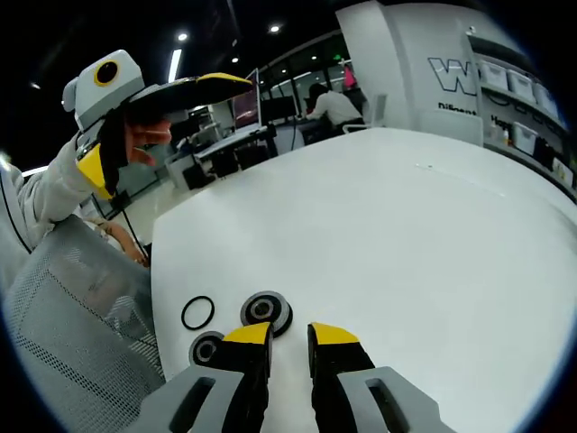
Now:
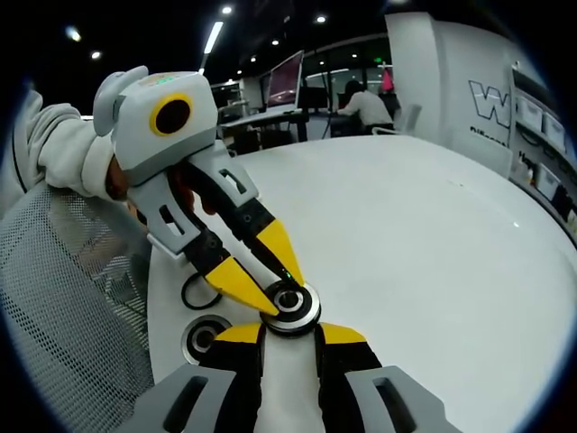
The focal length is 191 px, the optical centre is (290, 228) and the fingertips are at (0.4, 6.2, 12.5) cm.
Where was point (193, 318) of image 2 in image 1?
[197, 337]
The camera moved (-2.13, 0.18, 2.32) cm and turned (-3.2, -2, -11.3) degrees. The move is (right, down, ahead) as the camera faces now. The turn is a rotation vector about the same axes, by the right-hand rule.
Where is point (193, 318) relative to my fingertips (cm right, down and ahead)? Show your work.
Match in image 1: (197, 337)
Lens distortion: too large to triangulate
Depth by eye ≈ 13.1 cm
Right of the camera ≈ -8.1 cm
Down from the camera ≈ 7.5 cm
Offset = (right, down, depth) - fingertips = (-8.1, 7.5, 13.1) - (0.4, 6.2, 12.5) = (-8.5, 1.3, 0.6) cm
Between the fingers? no
